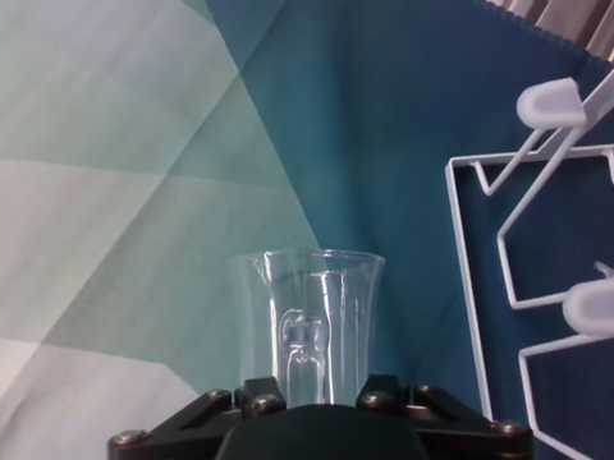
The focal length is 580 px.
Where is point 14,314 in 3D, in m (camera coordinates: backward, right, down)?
(-0.374, -0.183, 0.053)

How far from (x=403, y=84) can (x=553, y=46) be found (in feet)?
0.367

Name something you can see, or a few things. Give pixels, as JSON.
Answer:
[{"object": "cup", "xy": [306, 318]}]

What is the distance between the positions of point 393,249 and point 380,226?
0.017 meters

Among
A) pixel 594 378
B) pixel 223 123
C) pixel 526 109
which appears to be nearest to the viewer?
pixel 526 109

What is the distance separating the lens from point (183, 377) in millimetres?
360

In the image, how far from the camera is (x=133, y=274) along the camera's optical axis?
0.378 metres

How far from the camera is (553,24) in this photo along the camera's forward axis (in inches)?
16.23

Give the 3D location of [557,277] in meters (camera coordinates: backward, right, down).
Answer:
(-0.363, 0.159, 0.031)

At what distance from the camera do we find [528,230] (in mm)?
371

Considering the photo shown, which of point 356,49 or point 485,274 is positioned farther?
point 356,49

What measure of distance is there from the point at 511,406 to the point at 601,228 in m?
0.130

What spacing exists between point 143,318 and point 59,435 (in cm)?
8.2

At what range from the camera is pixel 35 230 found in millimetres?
387

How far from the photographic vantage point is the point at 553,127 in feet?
0.736

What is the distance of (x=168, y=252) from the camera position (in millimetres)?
380

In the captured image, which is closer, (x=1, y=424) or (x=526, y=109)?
(x=526, y=109)

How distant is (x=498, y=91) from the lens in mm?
399
